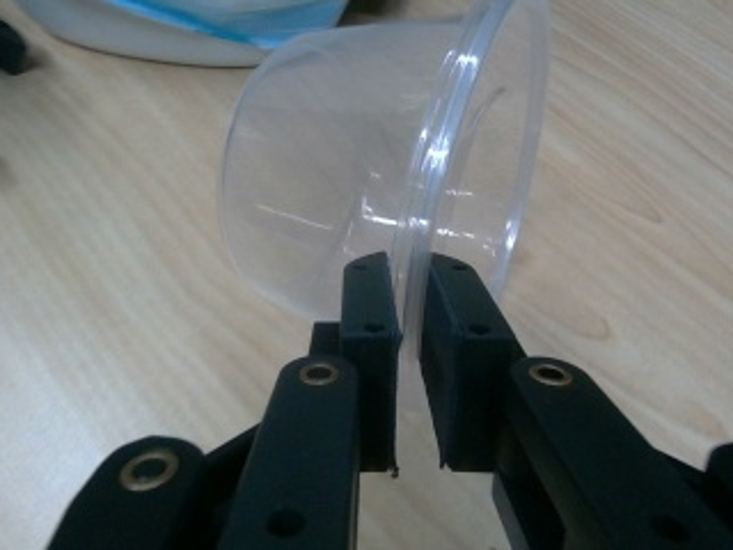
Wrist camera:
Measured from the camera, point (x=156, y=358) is 0.180 meters away.
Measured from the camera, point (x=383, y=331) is 0.078 meters away.
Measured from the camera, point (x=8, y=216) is 0.205 meters away.
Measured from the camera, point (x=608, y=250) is 0.213 meters away.
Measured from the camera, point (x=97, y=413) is 0.170 meters away.
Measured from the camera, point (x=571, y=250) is 0.212 meters away.
